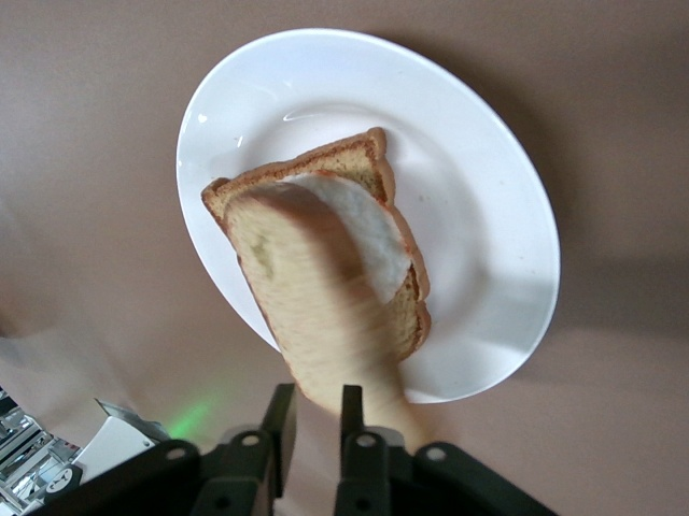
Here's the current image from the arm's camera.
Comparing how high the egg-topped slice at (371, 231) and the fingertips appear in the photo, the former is higher.
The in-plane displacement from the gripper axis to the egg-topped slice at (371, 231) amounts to 2.3 cm to the right and 6.8 cm up.
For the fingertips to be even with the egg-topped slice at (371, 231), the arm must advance 4.7 cm.
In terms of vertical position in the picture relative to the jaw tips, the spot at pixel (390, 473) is further down.
